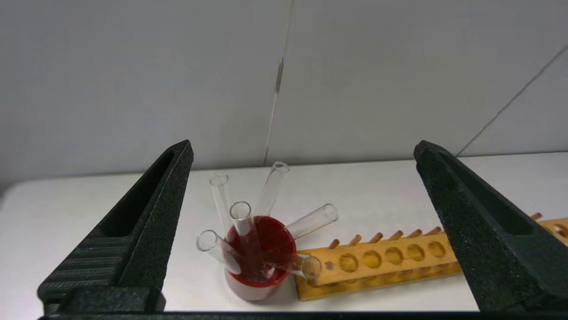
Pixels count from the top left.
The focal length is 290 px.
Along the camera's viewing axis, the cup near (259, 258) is 337 mm out.
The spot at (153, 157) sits 442 mm from the camera.
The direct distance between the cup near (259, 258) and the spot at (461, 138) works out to 449 mm.
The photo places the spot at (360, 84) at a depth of 400 mm.
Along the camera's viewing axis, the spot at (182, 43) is 311 mm out.
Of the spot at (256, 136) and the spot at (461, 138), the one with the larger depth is the spot at (461, 138).
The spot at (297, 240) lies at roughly 424 mm from the camera.
